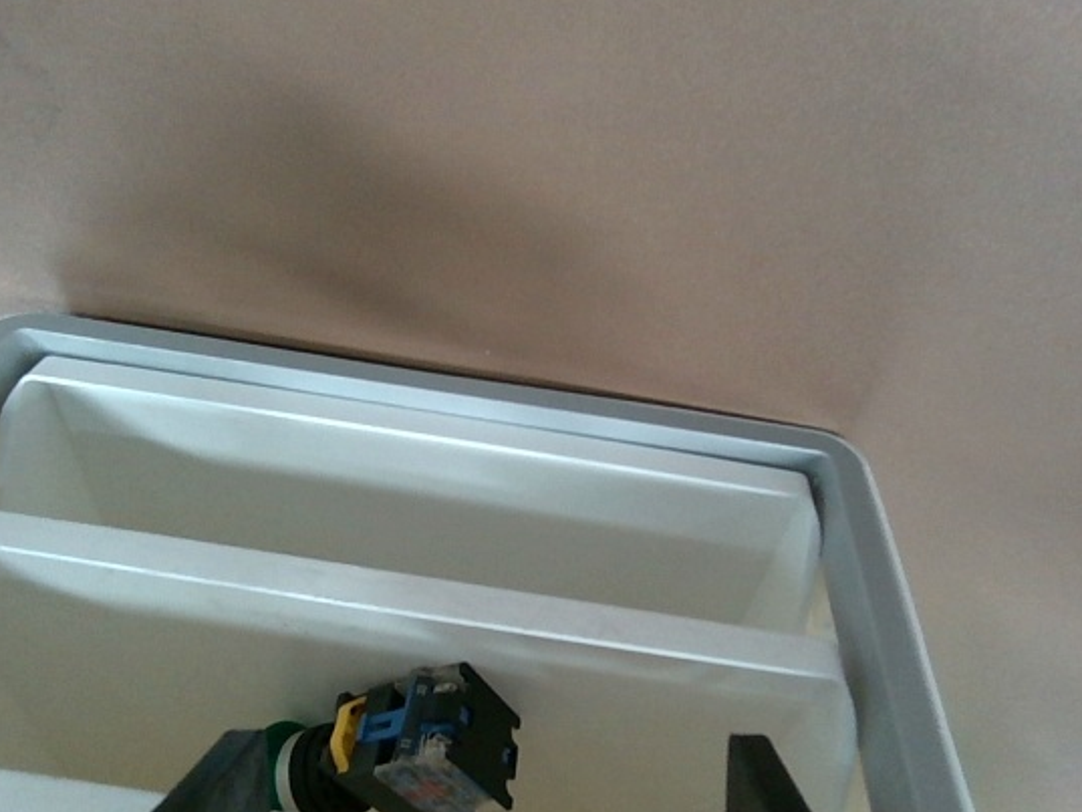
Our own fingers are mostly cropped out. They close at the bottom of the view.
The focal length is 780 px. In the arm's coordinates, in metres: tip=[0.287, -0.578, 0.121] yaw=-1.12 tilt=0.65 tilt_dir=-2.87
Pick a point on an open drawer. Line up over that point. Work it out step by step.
Open drawer: at (420, 593)
Where the gripper would land: (525, 616)
Error right in the picture ≈ -0.028 m
Error up in the picture ≈ 0.002 m
Picture right, in the arm's axes = (cos(yaw), sin(yaw)) = (cos(-1.12), sin(-1.12)) = (0.436, -0.900)
Picture up, in the arm's axes = (-sin(yaw), cos(yaw)) = (0.900, 0.436)
Move = error right × picture right + error up × picture up = -0.028 × (0.436, -0.900) + 0.002 × (0.900, 0.436) = (-0.010, 0.026) m
New position = tip + move = (0.287, -0.578) + (-0.010, 0.026) = (0.277, -0.552) m
Distance to move = √((-0.010)² + 0.026²) = 0.028 m
Already lined up (within 0.02 m)? 0.028 ≥ 0.02, so no
